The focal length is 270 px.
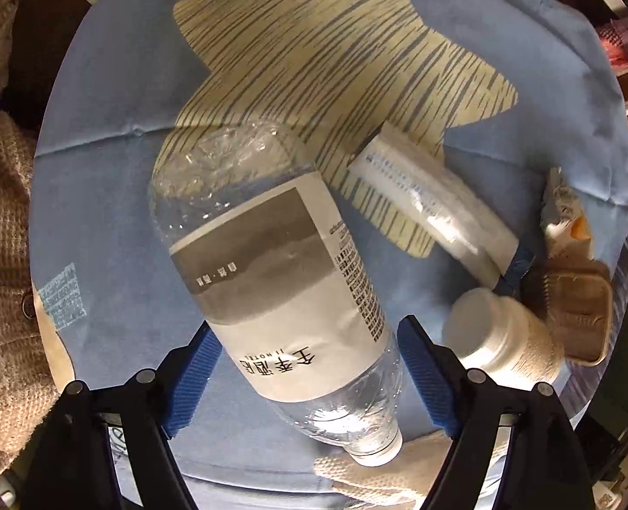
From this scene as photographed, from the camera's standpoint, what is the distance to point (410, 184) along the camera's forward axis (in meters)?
0.123

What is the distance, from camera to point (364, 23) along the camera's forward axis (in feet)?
0.392

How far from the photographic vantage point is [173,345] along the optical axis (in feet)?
0.458

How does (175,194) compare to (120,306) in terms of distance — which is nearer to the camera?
(175,194)

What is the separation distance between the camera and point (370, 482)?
0.459 ft

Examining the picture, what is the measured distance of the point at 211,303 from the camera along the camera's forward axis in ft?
0.267

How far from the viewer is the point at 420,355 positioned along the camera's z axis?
92mm

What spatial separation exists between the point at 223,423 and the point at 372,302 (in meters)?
0.135

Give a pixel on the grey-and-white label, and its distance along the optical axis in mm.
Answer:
[282, 288], 78 mm

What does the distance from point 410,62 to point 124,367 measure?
0.880 feet

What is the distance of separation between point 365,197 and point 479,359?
0.099m

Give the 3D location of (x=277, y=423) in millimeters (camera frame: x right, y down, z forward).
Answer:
(-23, 108, 149)

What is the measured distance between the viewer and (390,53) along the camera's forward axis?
123mm

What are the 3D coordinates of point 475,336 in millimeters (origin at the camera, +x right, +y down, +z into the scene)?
(74, 37, 104)

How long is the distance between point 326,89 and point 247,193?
0.295ft

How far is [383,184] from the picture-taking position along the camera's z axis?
0.422ft

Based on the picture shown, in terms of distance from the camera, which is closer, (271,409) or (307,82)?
(307,82)

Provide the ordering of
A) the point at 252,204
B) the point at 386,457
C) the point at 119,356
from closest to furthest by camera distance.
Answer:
1. the point at 252,204
2. the point at 386,457
3. the point at 119,356
